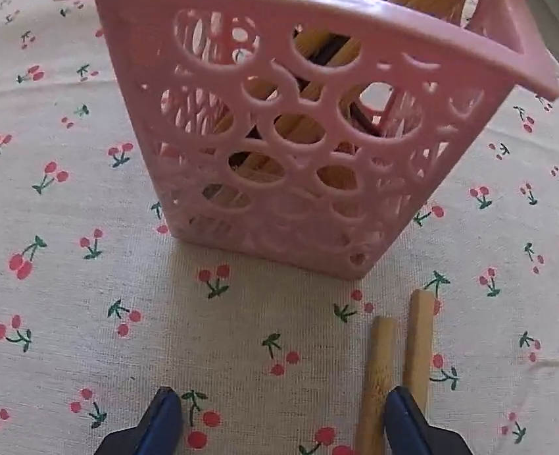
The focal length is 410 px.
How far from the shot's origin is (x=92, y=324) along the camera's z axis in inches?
4.93

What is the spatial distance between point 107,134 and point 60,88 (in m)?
0.047

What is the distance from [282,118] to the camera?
0.078 meters

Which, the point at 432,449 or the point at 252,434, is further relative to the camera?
the point at 252,434

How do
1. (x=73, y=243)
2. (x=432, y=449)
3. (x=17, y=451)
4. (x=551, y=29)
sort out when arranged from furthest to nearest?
(x=551, y=29), (x=73, y=243), (x=17, y=451), (x=432, y=449)

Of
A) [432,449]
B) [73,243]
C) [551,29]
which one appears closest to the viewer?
[432,449]

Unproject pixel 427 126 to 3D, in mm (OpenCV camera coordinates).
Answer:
(26, -18, 67)

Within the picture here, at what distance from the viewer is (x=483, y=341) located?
0.441 feet

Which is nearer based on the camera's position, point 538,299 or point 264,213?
point 264,213

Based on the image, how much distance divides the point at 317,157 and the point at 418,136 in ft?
0.072

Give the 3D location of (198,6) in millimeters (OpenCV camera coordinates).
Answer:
(-12, -33, 52)

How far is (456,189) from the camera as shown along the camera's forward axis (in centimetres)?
16.3

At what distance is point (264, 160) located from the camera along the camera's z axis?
9.3 centimetres

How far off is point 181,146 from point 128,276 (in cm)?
6.4

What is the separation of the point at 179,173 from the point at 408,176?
0.055 meters

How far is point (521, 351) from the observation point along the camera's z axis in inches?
5.26

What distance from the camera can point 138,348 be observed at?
0.123 m

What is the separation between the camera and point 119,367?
120 millimetres

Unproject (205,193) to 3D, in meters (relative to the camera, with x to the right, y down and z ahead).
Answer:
(-0.020, -0.009, 0.108)

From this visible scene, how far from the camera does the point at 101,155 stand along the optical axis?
155 millimetres

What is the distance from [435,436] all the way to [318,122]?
76 mm

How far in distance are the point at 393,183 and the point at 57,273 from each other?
4.64 inches

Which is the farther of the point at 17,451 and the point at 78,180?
the point at 78,180
